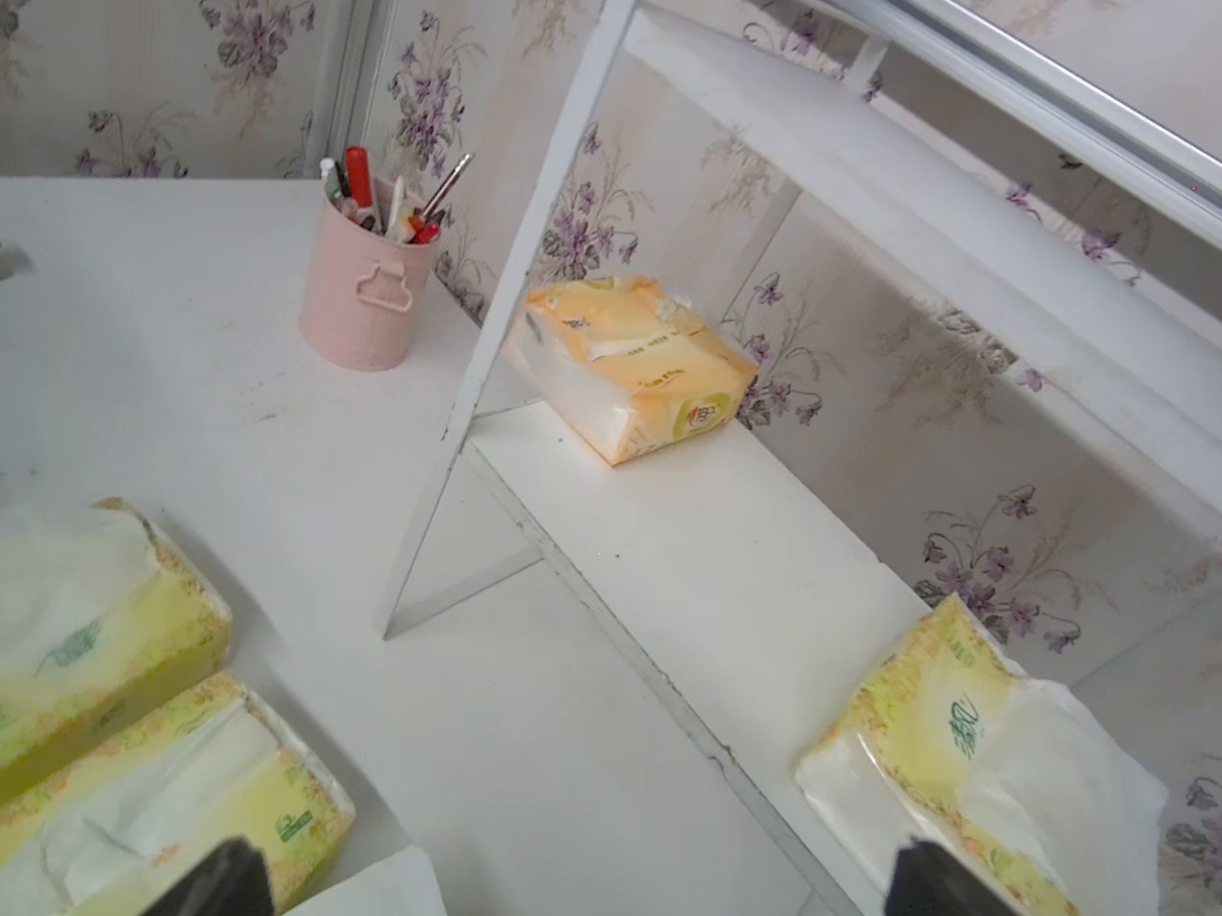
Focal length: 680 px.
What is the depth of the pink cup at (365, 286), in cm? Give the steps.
True span: about 10.6 cm
Edge pixels: (351, 367), (375, 233)
Apparent span = sqrt((375 - 351)^2 + (367 - 233)^2) = 136 px
Depth = focal length * true span / apparent span = 680 * 10.6 / 136 = 53.0 cm
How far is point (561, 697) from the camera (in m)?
0.45
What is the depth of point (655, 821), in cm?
41.7
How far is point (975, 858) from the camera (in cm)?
22.3
